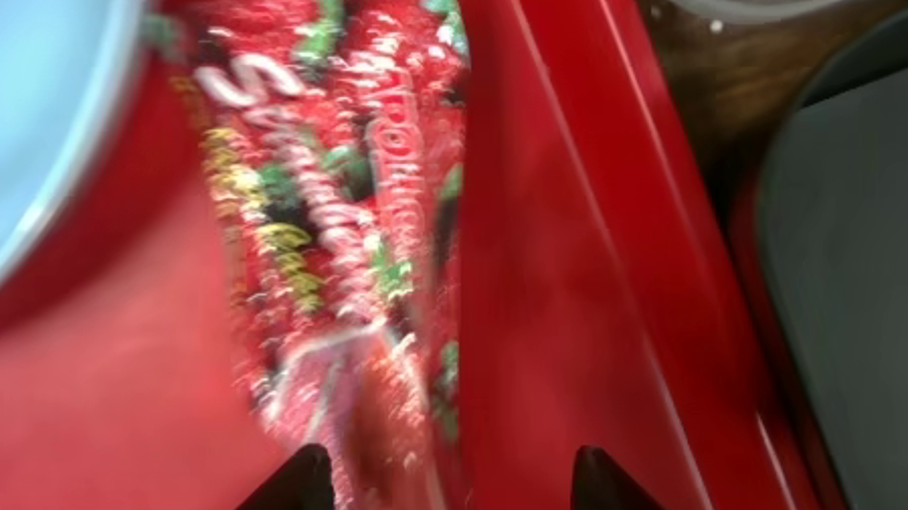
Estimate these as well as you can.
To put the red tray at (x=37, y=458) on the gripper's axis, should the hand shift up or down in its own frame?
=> Down
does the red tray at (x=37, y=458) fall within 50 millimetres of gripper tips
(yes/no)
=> No
